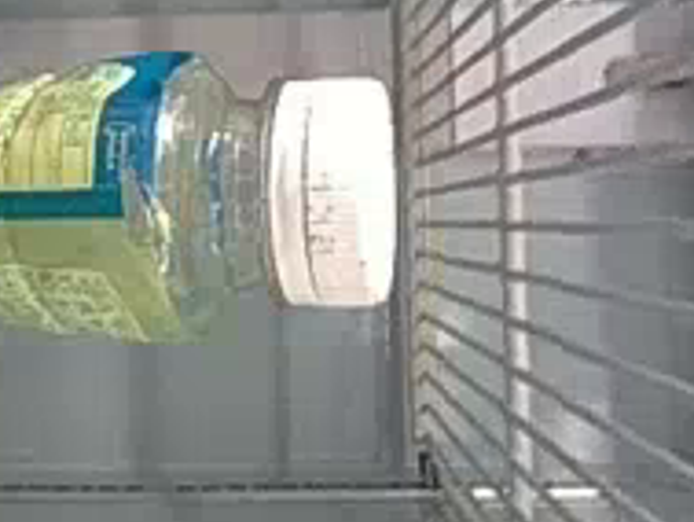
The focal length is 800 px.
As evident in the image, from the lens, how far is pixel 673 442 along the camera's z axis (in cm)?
51.0

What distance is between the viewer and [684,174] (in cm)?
50.0

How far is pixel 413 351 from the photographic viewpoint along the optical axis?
0.470 metres

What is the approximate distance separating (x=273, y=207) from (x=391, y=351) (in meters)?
0.380

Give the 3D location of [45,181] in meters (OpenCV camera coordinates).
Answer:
(-0.049, -0.013, 0.123)

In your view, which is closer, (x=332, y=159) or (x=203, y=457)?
(x=332, y=159)

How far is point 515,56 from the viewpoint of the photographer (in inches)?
18.53

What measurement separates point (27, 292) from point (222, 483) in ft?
1.175

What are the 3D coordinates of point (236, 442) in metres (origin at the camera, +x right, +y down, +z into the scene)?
(-0.069, 0.111, 0.494)

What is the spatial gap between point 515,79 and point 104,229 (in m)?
0.194

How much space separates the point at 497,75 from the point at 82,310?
208mm

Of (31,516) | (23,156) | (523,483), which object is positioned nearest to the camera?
(23,156)

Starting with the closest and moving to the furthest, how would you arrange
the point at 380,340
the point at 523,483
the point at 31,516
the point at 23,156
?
the point at 23,156
the point at 523,483
the point at 31,516
the point at 380,340

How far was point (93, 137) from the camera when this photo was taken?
12.3 centimetres

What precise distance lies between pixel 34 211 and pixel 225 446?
389 millimetres

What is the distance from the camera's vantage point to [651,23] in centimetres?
48.2

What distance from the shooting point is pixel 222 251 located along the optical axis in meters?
0.134

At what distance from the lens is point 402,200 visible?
0.470m

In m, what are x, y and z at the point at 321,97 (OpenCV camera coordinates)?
(-0.005, -0.028, 0.135)

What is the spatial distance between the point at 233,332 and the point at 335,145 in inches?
14.64

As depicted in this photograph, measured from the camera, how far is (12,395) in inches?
18.59

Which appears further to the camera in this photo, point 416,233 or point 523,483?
point 416,233

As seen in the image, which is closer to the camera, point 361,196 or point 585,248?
point 361,196
